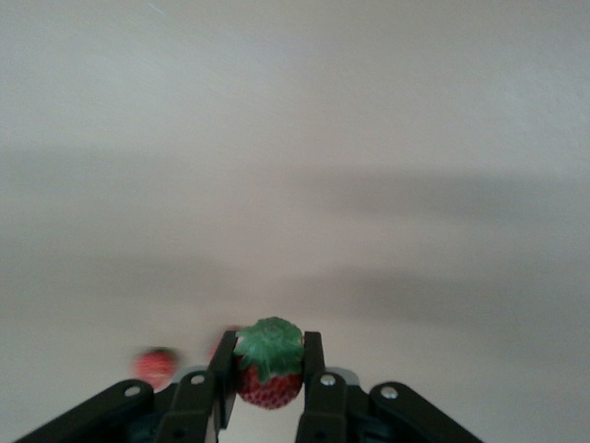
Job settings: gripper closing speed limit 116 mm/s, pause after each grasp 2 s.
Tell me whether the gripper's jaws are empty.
No, the jaws are not empty.

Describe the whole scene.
A black two-fingered gripper holds a red strawberry with a green leafy top. Behind it, blurry red fruit sits on a plain, pale surface crossed by soft shadows.

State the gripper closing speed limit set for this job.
The gripper closing speed limit is 116 mm/s.

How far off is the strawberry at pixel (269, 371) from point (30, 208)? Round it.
Around 26 cm, point to point.

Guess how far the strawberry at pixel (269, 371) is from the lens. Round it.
Looks like 12 cm.

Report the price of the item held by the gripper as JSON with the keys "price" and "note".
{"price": null, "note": "The price can't be told from the photo."}

